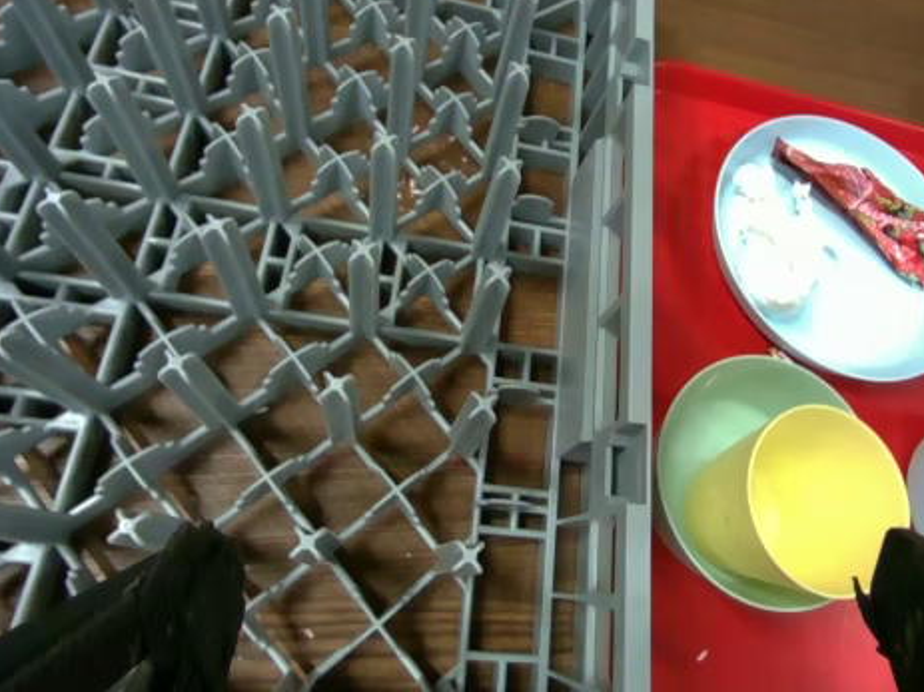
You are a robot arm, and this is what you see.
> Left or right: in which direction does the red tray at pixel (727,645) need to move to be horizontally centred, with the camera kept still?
left
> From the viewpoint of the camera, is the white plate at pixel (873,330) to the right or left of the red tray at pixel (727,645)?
right
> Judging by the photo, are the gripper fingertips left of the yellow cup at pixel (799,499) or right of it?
left
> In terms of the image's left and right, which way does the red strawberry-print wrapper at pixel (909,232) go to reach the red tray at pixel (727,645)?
left
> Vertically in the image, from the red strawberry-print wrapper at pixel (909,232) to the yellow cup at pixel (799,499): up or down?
down
